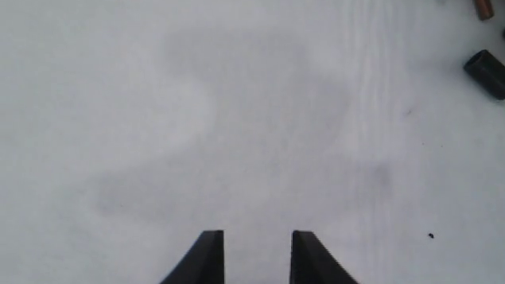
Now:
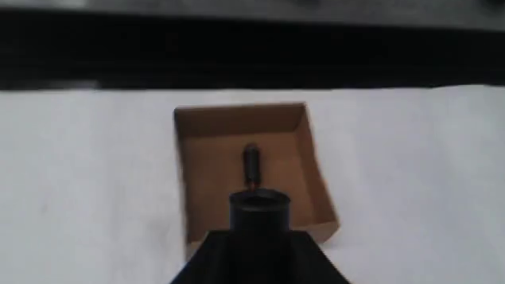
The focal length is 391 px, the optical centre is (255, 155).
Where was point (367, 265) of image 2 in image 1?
out of view
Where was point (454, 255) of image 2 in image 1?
out of view
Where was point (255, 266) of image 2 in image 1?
moved
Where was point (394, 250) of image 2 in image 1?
out of view
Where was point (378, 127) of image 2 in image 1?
out of view
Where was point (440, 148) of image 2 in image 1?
out of view
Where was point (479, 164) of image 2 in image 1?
out of view
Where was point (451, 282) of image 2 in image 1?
out of view
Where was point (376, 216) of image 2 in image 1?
out of view
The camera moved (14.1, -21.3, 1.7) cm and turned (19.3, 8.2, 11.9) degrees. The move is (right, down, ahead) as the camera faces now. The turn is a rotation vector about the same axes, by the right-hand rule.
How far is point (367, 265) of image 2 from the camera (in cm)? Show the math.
In image 1: out of view, so can't triangulate
Estimated depth ≈ 42.2 cm
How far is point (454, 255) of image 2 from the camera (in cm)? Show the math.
In image 1: out of view, so can't triangulate
Estimated depth ≈ 44.3 cm
